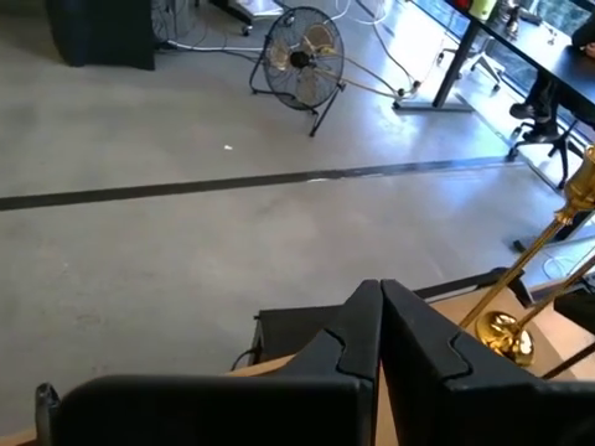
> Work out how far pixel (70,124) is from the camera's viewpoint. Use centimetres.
200 centimetres
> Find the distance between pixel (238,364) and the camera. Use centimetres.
133 centimetres
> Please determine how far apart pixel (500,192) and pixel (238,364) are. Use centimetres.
191 centimetres
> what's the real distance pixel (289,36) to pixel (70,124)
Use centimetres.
121 centimetres
